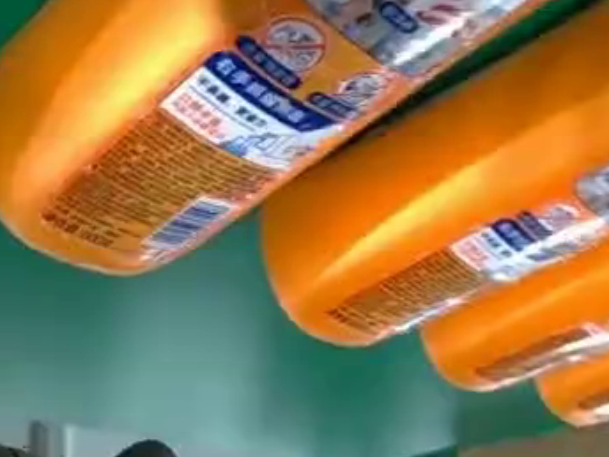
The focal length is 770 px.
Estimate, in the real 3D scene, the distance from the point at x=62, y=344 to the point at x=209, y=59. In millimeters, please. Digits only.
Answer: 371
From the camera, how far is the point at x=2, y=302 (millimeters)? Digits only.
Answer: 439
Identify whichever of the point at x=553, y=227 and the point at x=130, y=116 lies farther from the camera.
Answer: point at x=553, y=227
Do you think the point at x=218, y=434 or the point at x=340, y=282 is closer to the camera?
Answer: point at x=340, y=282
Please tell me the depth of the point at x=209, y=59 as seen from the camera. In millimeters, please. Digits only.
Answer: 187
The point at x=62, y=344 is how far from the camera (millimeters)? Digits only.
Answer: 509
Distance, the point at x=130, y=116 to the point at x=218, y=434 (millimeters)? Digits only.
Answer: 626
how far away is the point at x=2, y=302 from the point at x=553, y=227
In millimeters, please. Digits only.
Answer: 316
